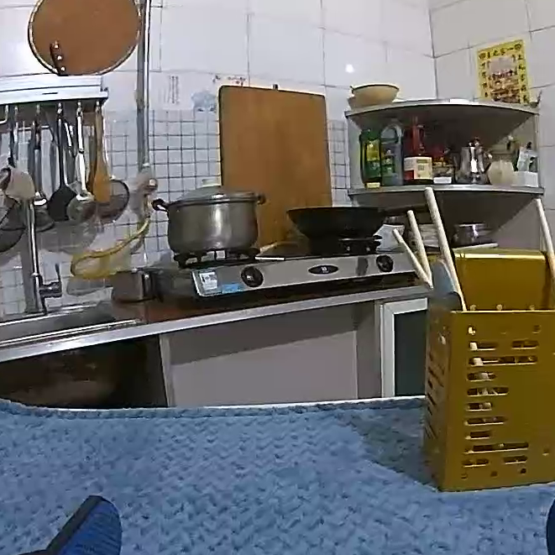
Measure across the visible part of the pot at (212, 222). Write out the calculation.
True size ≈ 16.8 cm
Edge pixels: (207, 186), (213, 251)
Size in pixels = √((213 - 207)² + (251 - 186)²) = 65 px
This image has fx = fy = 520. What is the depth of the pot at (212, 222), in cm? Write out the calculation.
Depth = focal length × true size / size in pixels = 520 × 16.8 / 65 = 134.4 cm
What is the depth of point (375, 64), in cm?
193.2
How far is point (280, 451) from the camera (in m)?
0.433
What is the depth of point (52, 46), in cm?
120.9
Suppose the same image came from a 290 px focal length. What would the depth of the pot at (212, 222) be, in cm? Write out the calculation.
Depth = focal length × true size / size in pixels = 290 × 16.8 / 65 = 75.0 cm
